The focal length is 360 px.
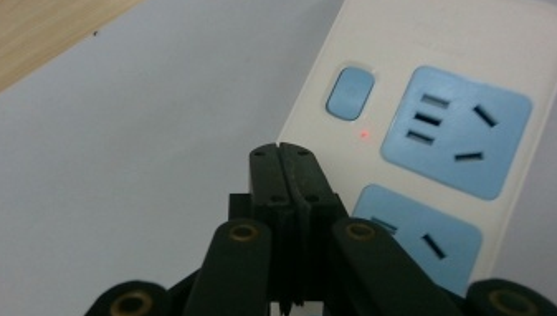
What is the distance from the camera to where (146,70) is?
16.9 cm

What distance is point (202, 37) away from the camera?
16.9cm

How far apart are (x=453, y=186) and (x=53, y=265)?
16.1 cm

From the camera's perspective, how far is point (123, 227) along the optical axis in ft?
0.494

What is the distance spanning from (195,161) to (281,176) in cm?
7.5

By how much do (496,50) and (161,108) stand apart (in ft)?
0.432

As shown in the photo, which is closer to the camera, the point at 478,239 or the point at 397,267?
the point at 397,267

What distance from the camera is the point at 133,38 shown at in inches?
6.89

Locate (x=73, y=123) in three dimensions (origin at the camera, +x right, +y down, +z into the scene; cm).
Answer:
(-10.1, -1.7, 16.7)

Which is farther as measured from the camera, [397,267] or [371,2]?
[371,2]

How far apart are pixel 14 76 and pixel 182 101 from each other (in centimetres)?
13.4

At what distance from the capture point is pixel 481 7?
12.1 centimetres

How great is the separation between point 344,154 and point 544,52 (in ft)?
0.222

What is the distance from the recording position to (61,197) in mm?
158

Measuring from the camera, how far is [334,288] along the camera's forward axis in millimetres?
74

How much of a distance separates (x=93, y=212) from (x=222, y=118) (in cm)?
7.2

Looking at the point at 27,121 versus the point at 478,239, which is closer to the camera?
the point at 478,239

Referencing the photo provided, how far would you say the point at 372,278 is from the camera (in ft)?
0.197

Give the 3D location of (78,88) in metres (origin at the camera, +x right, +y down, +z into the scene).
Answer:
(-0.102, -0.035, 0.172)

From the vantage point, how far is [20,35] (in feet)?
0.714

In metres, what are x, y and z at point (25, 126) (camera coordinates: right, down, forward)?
(-0.129, -0.016, 0.171)

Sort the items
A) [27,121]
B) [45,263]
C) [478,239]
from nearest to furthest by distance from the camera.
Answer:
[478,239]
[45,263]
[27,121]

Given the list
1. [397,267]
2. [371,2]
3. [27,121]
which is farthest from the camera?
[27,121]
